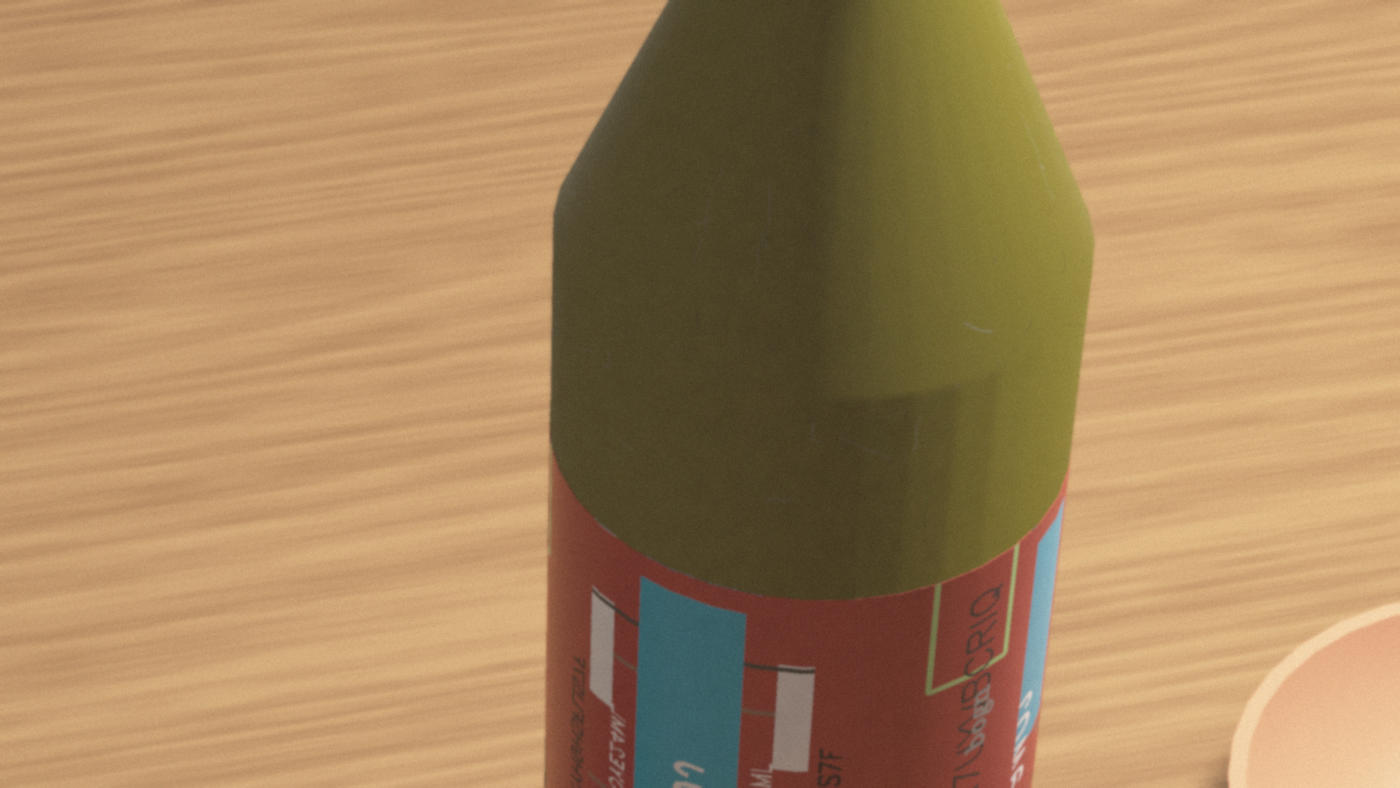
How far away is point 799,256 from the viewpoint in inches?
21.05

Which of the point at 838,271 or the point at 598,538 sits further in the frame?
the point at 598,538

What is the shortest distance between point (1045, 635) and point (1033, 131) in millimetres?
88

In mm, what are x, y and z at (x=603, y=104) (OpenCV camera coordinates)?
(-22, -65, 916)

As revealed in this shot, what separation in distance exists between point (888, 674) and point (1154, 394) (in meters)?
0.279

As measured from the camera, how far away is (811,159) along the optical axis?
531 mm

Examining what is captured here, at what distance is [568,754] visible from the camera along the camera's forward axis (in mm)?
610

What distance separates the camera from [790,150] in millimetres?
531

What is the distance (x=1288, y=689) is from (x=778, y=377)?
0.736ft

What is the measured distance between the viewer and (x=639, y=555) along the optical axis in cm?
56.9

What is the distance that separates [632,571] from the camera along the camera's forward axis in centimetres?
57.2

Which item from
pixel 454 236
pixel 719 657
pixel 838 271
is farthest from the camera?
pixel 454 236

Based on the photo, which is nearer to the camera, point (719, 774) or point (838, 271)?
point (838, 271)

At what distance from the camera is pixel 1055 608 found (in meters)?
0.788

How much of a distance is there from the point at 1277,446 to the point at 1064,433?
0.264 m

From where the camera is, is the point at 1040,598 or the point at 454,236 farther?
the point at 454,236

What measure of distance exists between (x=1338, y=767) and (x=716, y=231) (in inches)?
9.82

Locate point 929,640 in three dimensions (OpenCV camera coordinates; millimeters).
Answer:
(32, 35, 572)

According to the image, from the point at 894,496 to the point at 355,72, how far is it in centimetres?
39.4

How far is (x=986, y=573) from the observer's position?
0.571 metres

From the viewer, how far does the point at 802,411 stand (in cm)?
54.1

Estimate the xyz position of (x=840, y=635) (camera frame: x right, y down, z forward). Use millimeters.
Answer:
(20, 34, 566)

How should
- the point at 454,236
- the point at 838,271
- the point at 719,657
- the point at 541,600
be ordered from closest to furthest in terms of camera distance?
the point at 838,271 < the point at 719,657 < the point at 541,600 < the point at 454,236
